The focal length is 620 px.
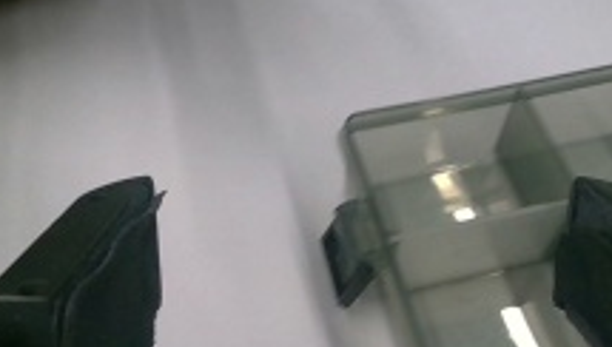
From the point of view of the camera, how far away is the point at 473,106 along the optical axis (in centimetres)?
21.4

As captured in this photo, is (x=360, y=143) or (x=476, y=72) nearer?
(x=360, y=143)

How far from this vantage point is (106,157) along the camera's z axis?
0.253 meters

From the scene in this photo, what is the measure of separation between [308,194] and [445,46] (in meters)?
0.102

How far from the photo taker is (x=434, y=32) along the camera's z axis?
0.292 meters

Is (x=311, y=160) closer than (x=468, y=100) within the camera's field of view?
No

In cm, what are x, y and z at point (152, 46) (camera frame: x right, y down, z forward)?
(-7.2, -5.9, 28.9)

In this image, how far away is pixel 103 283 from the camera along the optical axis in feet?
0.244

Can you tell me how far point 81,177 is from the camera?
24.7 centimetres

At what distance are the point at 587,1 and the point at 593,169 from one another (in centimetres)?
10.4

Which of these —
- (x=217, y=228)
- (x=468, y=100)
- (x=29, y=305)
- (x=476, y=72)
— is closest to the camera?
(x=29, y=305)

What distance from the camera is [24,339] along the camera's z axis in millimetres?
66

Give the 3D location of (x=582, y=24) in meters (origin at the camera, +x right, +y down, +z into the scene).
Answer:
(0.131, -0.071, 0.292)

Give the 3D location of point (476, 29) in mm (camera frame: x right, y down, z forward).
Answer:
(81, -68, 292)

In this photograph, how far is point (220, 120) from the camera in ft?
0.863

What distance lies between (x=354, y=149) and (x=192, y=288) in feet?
0.251

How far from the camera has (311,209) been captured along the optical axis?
0.777 feet

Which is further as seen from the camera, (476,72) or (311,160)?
(476,72)

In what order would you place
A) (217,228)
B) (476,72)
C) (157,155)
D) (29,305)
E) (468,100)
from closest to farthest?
(29,305)
(468,100)
(217,228)
(157,155)
(476,72)

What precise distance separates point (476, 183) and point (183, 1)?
0.169 m

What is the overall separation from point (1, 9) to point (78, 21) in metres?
0.042

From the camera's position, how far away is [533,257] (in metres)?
0.215

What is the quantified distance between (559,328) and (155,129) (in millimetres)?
173
